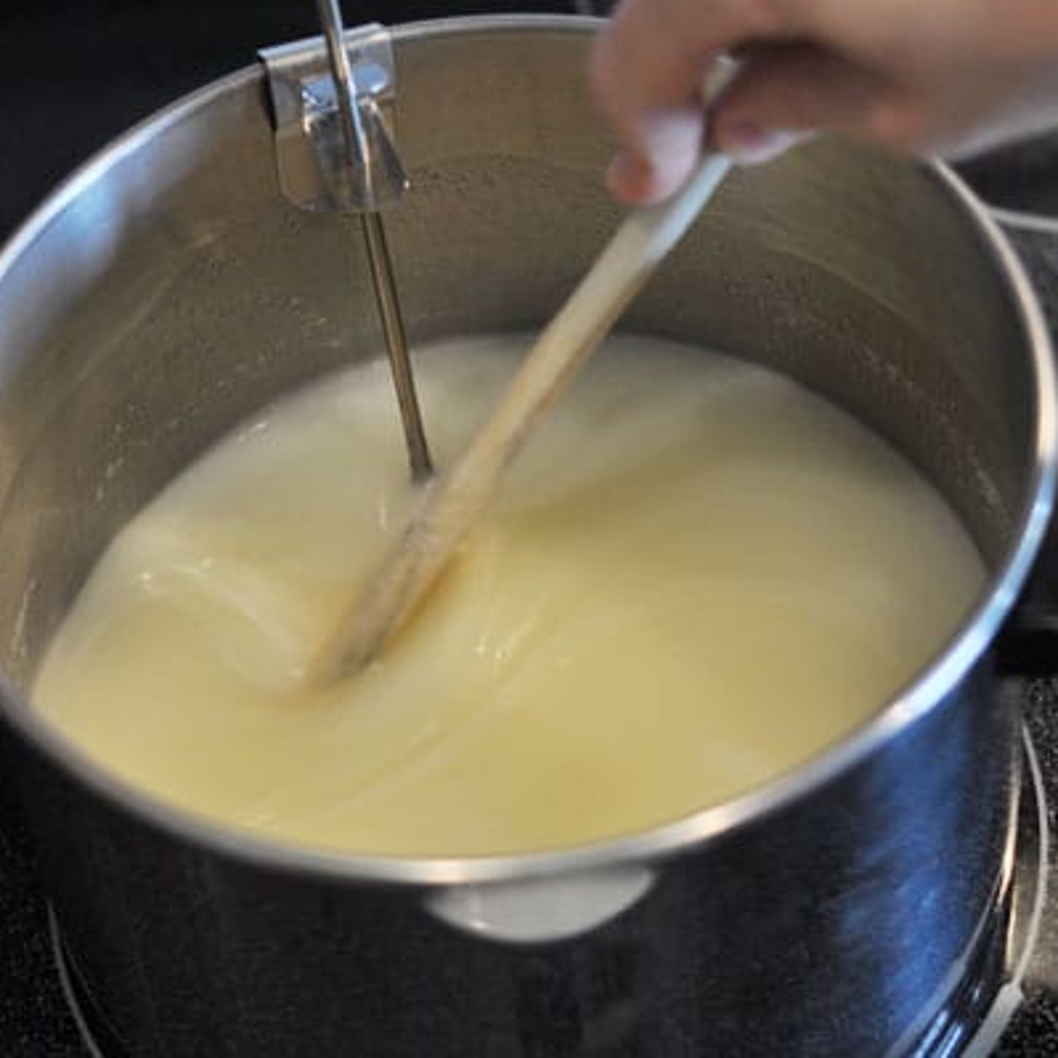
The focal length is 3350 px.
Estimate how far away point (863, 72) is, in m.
0.66
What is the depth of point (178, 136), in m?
0.80
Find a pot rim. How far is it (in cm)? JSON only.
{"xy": [526, 860], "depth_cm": 62.9}
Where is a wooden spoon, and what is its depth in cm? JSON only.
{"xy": [507, 425], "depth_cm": 77.7}
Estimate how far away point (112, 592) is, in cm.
86.9
